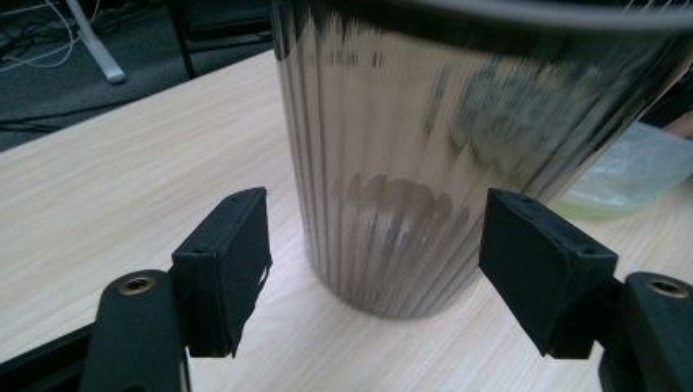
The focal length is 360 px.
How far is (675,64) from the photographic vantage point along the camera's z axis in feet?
0.371

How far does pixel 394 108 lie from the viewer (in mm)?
135

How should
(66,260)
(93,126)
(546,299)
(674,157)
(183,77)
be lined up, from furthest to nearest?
(183,77) > (93,126) > (674,157) > (66,260) > (546,299)

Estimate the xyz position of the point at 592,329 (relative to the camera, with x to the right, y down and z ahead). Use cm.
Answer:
(5.0, 2.7, 7.2)

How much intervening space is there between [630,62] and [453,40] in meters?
0.054

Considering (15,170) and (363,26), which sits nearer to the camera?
(363,26)

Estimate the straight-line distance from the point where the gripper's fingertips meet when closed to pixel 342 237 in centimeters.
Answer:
11.2

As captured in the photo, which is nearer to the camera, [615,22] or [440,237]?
[615,22]

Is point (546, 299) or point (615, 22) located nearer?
point (546, 299)

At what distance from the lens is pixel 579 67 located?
109 millimetres

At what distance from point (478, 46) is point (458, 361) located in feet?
0.827

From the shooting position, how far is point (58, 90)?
4.812 feet

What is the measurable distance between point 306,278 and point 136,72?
1687mm

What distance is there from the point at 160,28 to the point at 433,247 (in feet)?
7.055

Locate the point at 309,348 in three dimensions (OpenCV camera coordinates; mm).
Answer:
(-29, 120, 279)

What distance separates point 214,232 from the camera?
0.078 m

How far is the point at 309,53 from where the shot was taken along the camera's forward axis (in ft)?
0.448

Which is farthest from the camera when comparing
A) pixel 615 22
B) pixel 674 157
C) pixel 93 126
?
pixel 93 126

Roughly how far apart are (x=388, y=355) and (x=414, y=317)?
3.7 centimetres

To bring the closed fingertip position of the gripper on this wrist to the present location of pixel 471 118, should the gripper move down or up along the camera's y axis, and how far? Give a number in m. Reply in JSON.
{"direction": "up", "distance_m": 0.036}

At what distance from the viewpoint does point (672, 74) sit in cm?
11.8

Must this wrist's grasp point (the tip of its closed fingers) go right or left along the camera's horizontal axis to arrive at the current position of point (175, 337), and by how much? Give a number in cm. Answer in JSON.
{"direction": "left", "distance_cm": 3.6}

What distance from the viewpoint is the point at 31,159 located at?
1.278 ft

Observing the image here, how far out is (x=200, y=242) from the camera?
74 mm

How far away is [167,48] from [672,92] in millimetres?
1937

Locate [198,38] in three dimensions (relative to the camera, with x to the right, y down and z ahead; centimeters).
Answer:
(-45.5, -48.6, 108.4)

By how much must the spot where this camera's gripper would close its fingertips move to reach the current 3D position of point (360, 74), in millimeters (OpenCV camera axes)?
(-5, -52, 16)
